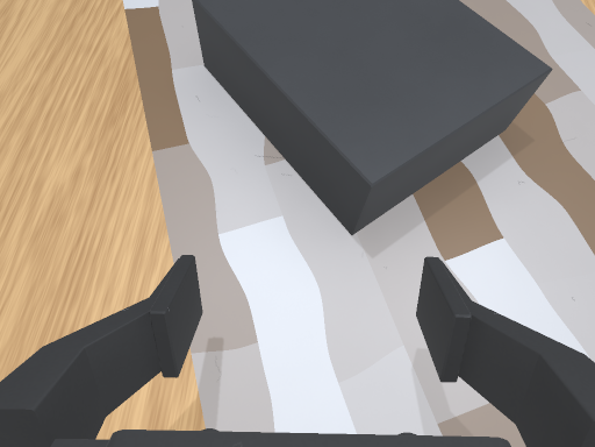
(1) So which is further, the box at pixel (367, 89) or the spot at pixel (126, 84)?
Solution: the spot at pixel (126, 84)
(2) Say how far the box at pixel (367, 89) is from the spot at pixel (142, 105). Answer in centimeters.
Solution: 12.7 cm
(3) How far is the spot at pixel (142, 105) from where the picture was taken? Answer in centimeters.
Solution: 22.2 cm
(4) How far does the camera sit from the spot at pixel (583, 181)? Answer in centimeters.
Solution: 21.5 cm
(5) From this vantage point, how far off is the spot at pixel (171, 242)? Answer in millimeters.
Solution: 185 mm
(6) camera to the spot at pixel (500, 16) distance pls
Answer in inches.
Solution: 10.9 in
